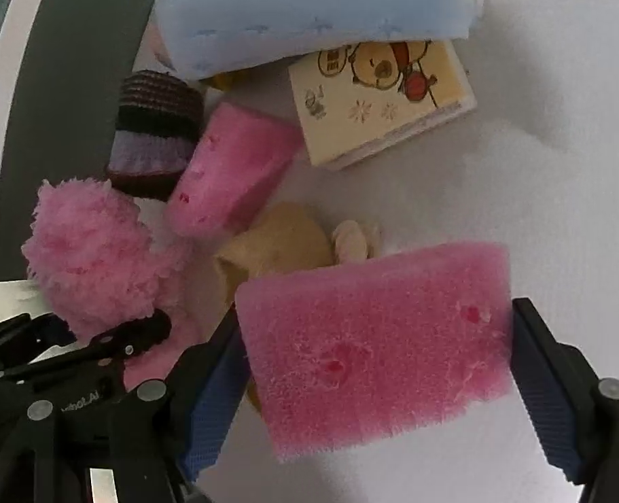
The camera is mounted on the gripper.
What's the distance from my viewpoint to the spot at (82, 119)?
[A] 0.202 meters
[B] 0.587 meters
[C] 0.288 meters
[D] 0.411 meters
C

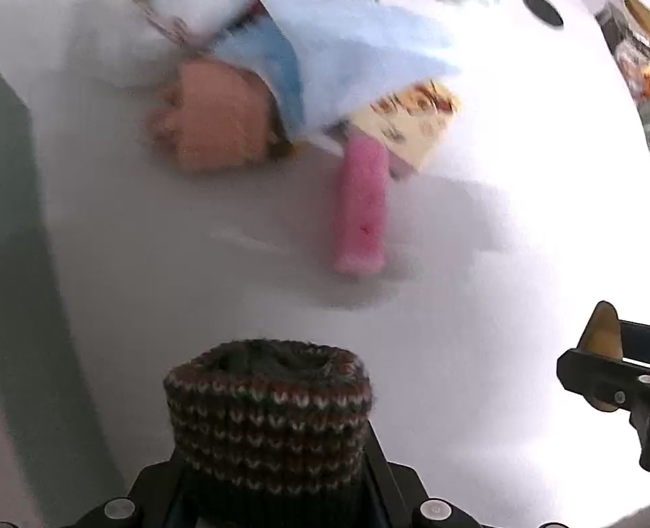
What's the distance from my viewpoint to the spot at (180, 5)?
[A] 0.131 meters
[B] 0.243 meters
B

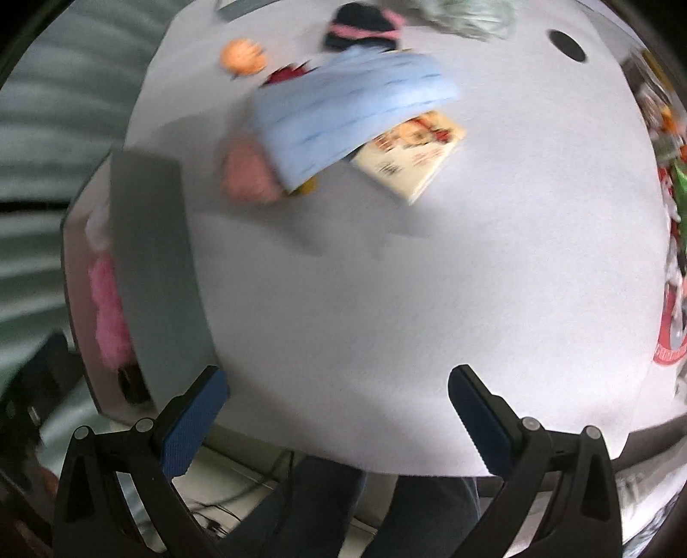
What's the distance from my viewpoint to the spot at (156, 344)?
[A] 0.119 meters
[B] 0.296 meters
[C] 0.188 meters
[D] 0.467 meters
C

